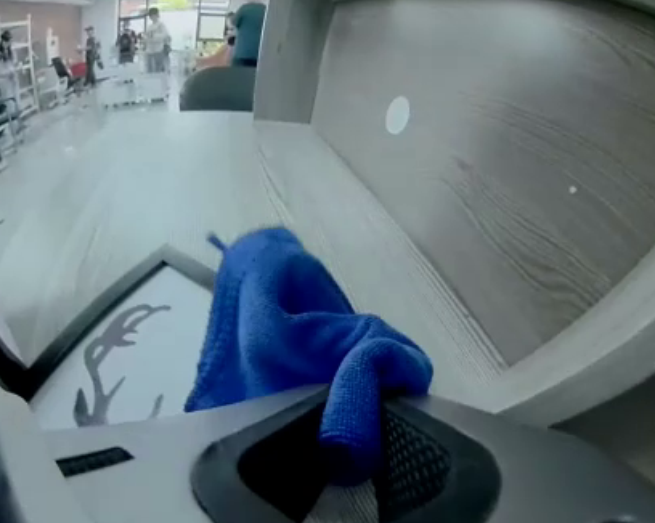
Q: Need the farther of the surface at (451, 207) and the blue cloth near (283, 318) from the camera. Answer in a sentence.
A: Between the surface at (451, 207) and the blue cloth near (283, 318), the object deeper in the scene is the surface at (451, 207).
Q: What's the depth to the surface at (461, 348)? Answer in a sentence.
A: The range from the camera to the surface at (461, 348) is 18.2 cm.
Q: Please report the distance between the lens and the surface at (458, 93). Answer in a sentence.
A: The camera sees the surface at (458, 93) at a depth of 19.0 cm.
